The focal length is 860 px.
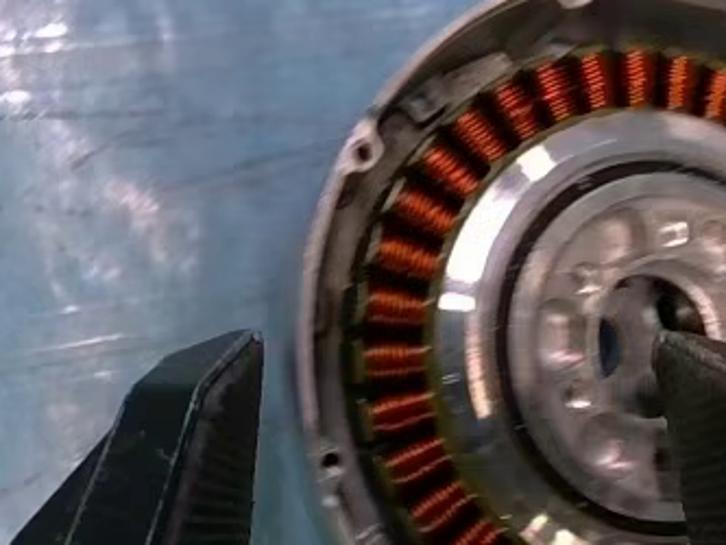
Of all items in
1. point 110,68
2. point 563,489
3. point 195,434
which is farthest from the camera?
point 110,68

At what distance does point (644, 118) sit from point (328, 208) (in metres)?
0.041

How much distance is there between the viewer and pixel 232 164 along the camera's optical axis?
0.405 ft

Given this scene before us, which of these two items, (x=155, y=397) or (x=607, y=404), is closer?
(x=155, y=397)

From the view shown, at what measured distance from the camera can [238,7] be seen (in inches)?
4.99

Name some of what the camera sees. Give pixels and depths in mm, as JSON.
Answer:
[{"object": "motor housing", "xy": [565, 341], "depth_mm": 104}]

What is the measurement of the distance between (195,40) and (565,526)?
83 mm

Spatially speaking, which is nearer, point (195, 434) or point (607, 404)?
point (195, 434)

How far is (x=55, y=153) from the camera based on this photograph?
4.65 inches

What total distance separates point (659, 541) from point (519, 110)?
0.180ft

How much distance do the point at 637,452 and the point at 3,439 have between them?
81mm

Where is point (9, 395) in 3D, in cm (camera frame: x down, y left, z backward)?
(1.6, 4.7, -11.3)

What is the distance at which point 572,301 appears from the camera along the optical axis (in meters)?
0.105

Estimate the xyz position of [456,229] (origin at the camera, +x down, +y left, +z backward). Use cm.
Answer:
(-0.5, -1.1, -10.5)

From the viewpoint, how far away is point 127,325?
4.62 inches

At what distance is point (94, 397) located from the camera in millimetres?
115

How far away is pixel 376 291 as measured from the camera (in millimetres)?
106

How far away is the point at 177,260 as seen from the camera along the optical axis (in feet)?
0.393
